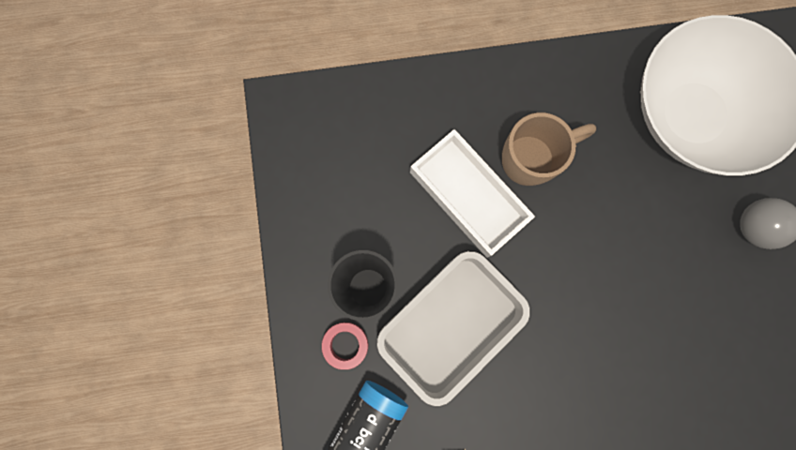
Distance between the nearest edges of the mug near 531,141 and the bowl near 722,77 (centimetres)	5.3
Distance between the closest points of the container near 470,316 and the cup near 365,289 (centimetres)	1.6
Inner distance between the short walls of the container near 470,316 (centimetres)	13.7
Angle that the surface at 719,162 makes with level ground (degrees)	50
